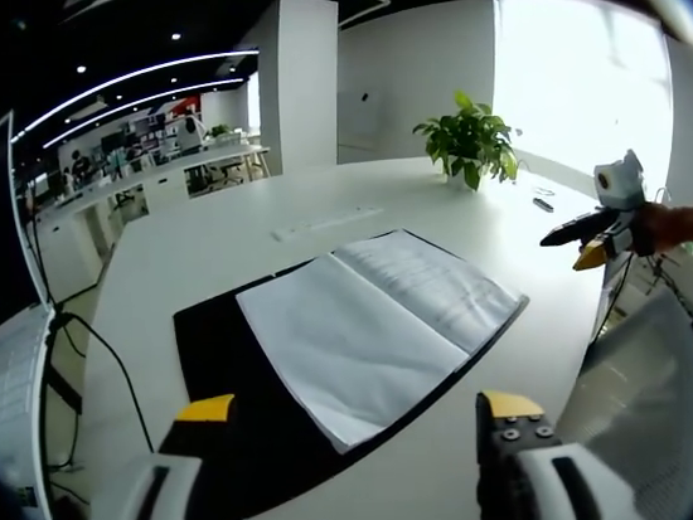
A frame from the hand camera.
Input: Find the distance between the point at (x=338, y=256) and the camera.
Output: 47 centimetres
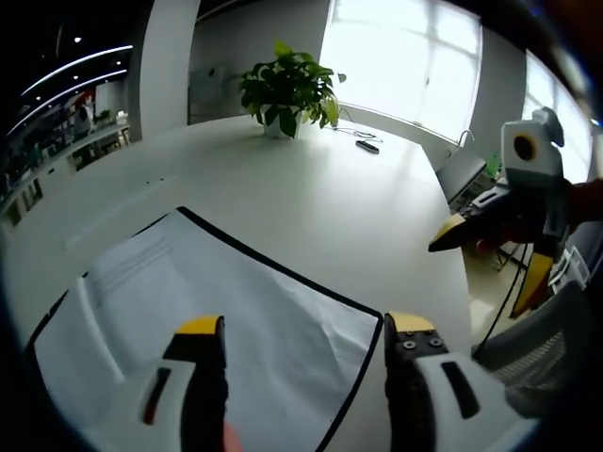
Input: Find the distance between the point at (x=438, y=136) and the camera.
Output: 160 centimetres
